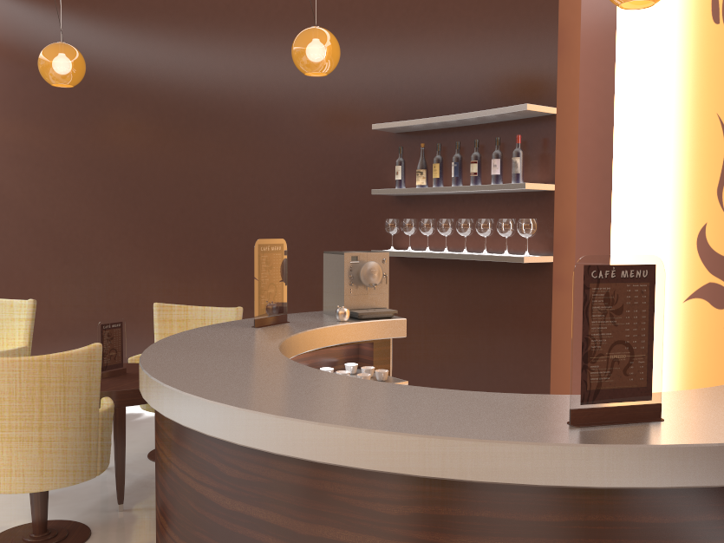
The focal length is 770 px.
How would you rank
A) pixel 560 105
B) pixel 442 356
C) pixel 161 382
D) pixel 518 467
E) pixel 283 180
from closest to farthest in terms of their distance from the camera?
pixel 518 467 < pixel 161 382 < pixel 560 105 < pixel 442 356 < pixel 283 180

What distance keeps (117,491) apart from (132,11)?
14.0 feet

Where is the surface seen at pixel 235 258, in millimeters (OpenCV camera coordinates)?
(-1046, -111, 6391)

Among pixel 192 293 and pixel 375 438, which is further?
pixel 192 293

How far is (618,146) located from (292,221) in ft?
8.24

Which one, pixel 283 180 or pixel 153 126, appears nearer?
pixel 283 180

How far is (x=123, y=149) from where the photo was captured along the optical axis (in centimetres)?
680

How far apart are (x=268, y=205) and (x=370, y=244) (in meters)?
1.03

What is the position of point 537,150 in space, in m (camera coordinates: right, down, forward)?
(1.05, -0.73, 4.60)

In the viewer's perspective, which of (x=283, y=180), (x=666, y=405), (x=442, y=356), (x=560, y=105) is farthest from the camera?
(x=283, y=180)

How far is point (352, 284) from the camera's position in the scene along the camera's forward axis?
400cm

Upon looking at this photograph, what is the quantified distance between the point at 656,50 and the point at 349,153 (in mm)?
2227

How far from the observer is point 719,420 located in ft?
6.26

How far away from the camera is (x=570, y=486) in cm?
170

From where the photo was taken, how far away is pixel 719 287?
438 centimetres

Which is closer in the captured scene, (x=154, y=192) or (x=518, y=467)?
(x=518, y=467)

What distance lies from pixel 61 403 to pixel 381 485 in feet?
7.23

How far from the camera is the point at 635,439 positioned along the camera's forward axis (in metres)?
1.73

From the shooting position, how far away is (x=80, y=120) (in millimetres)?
6929

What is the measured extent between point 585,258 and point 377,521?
81 cm

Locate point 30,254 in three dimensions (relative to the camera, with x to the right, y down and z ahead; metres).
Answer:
(-3.05, -0.16, 7.18)

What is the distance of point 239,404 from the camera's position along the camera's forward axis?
2.07 metres

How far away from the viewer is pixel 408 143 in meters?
5.40
